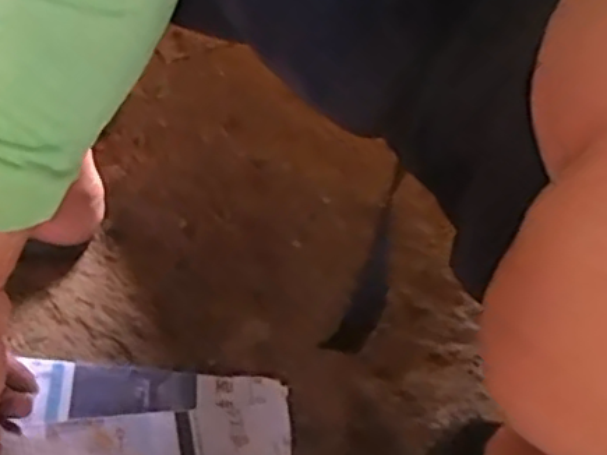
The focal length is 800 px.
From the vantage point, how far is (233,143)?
0.779m

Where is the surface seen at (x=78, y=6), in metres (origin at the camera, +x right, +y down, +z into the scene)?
(-0.101, -0.100, 0.343)

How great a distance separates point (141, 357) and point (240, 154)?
0.255 meters

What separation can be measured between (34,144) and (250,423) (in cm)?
28.2

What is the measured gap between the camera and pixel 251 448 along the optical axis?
0.561 m

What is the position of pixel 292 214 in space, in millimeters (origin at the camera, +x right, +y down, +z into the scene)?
(-15, -12, 734)

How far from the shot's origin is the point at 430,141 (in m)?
0.385

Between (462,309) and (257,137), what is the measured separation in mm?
250

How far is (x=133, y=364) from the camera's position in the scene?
0.587m

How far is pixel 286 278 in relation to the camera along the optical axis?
679 millimetres

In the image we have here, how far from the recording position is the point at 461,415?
0.629 meters

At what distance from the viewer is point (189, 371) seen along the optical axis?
594 millimetres

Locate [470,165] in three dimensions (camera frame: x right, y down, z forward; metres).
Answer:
(0.063, -0.025, 0.344)

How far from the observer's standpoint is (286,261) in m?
0.687

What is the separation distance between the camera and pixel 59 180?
1.321ft
